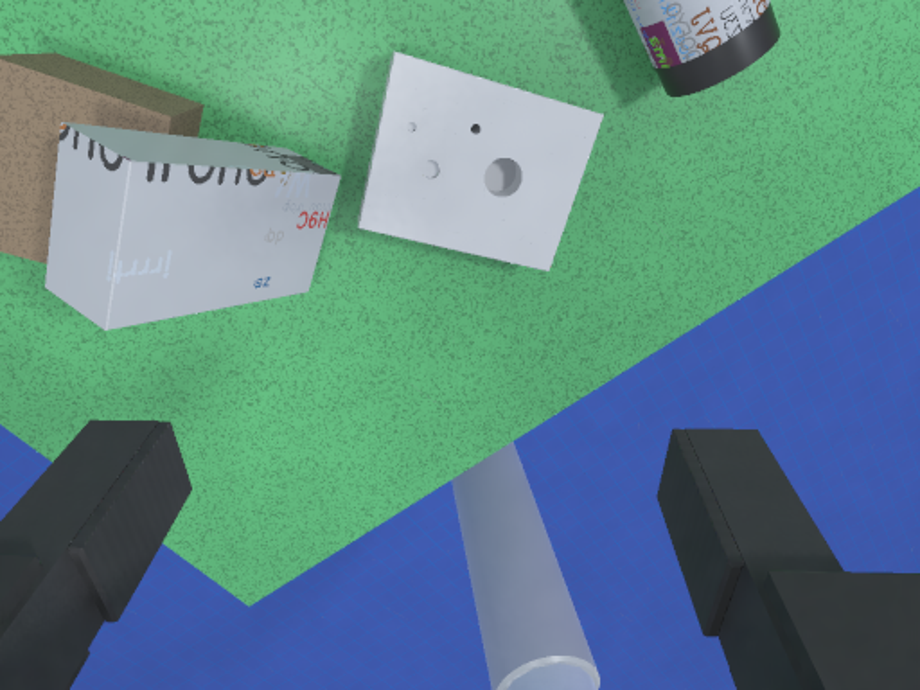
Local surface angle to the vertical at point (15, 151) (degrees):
90
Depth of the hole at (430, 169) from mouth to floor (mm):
3
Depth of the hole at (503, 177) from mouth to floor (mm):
14
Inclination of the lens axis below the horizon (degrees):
62
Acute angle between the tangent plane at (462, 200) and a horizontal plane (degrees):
0
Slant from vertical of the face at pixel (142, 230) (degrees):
37
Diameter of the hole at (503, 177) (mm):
19
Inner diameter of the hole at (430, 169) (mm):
9
